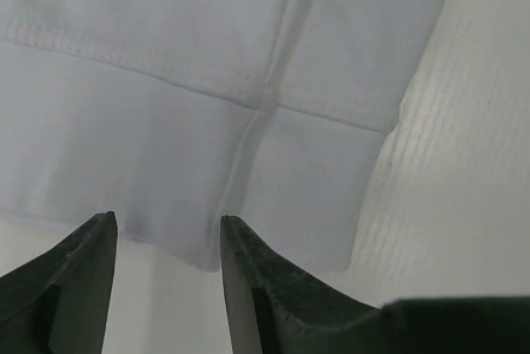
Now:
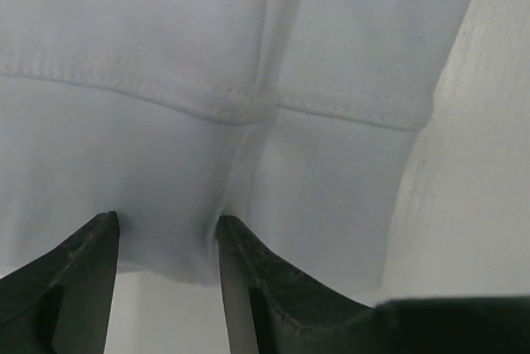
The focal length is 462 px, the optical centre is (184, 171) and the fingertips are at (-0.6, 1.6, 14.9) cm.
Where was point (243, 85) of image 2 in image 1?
[258, 74]
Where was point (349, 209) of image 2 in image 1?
[327, 197]
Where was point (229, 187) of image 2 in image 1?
[235, 167]
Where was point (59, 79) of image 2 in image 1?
[108, 61]
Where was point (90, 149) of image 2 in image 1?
[121, 125]
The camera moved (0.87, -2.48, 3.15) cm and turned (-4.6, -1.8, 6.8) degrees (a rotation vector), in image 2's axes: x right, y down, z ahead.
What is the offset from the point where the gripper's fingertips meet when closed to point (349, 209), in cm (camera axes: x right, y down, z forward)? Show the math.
Match in image 1: (327, 197)
Lens distortion: small
Without the rotation = (327, 197) rotated by (4.6, 1.8, -6.8) degrees = (343, 142)
Shift in y = 142 − 209 = -67 px
Pixels from centre = 142 − 171 = -29 px
Depth = (focal length × move down − pixels from centre × move ahead) / shift = (462 × (-2.48) − (-29) × 3.15) / (-67) = (-1145.76 − (-91.35)) / (-67) = -1054.41 / (-67) = 15.7 cm
Right of the camera = (x − centre x) × depth / focal length = (349 − 184) × 15.7 / 462 = 5.6 cm
Down from the camera = (y − centre y) × depth / focal length = (209 − 171) × 15.7 / 462 = 1.3 cm
Offset = (right, down, depth) − fingertips = (5.6, 1.3, 15.7) − (-0.6, 1.6, 14.9) = (6.2, -0.3, 0.8) cm
Would closing now pinch that exact spot? no
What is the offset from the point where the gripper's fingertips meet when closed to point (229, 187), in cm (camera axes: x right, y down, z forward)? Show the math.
Match in image 1: (235, 167)
Lens distortion: small
Without the rotation = (235, 167) rotated by (4.6, 1.8, -6.8) degrees = (247, 123)
Shift in y = 123 − 187 = -64 px
Pixels from centre = 123 − 171 = -48 px
Depth = (focal length × move down − pixels from centre × move ahead) / shift = (462 × (-2.48) − (-48) × 3.15) / (-64) = (-1145.76 − (-151.2)) / (-64) = -994.56 / (-64) = 15.5 cm
Right of the camera = (x − centre x) × depth / focal length = (229 − 184) × 15.5 / 462 = 1.5 cm
Down from the camera = (y − centre y) × depth / focal length = (187 − 171) × 15.5 / 462 = 0.5 cm
Offset = (right, down, depth) − fingertips = (1.5, 0.5, 15.5) − (-0.6, 1.6, 14.9) = (2.1, -1.1, 0.6) cm
Would closing now pinch that exact spot? maybe
